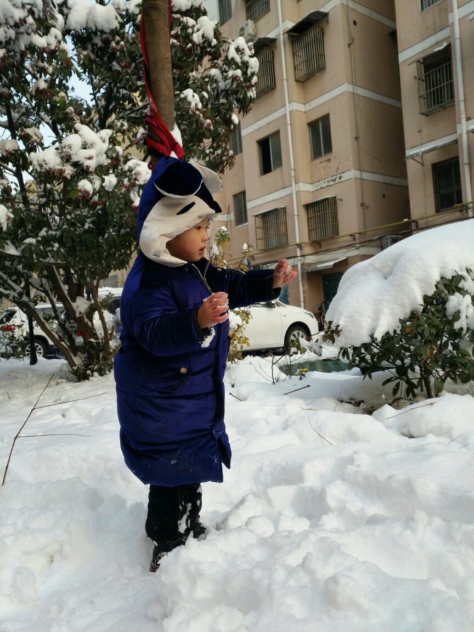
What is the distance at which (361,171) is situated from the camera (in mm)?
16047

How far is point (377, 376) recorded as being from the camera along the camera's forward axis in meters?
4.38

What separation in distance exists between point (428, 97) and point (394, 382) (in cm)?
1251

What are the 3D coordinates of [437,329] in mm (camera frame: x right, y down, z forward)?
(1312, 92, 3352)

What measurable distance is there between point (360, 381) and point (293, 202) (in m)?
13.7

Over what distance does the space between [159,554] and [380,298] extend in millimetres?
2262

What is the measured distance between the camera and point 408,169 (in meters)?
14.6

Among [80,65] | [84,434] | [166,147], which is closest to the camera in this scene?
[166,147]

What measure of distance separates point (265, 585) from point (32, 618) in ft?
2.73

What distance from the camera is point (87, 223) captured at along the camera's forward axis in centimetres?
536

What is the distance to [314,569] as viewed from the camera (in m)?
1.50

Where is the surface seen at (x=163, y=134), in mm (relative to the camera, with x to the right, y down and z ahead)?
(-349, -866, 2439)

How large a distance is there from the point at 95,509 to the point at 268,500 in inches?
31.1

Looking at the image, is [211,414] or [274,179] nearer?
[211,414]

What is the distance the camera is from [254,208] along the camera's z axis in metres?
18.9

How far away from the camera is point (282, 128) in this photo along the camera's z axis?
1755 cm

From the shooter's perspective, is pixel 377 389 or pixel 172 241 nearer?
pixel 172 241

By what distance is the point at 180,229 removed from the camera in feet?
6.37

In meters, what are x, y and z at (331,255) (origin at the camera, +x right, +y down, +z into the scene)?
(3.08, -1.97, 16.77)

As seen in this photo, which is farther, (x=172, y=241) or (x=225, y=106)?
(x=225, y=106)

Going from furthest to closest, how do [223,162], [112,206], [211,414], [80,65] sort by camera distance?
[223,162]
[80,65]
[112,206]
[211,414]

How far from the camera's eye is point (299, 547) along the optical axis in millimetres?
1654

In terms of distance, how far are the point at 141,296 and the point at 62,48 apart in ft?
15.6
